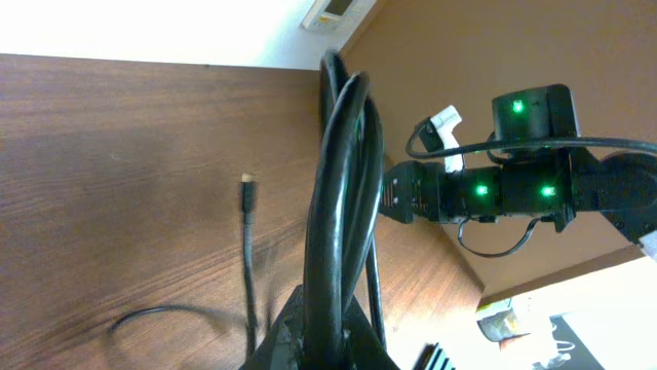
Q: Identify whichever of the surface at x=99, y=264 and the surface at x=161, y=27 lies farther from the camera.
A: the surface at x=161, y=27
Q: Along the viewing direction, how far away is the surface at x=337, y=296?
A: The surface at x=337, y=296 sits about 72 mm away.
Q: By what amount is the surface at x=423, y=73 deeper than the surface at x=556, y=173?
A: Around 580 mm deeper.
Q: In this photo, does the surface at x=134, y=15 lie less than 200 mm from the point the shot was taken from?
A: No.
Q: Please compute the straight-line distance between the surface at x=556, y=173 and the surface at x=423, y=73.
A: Somewhere around 649 mm.
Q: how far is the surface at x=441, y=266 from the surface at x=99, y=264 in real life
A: Looks like 722 mm.
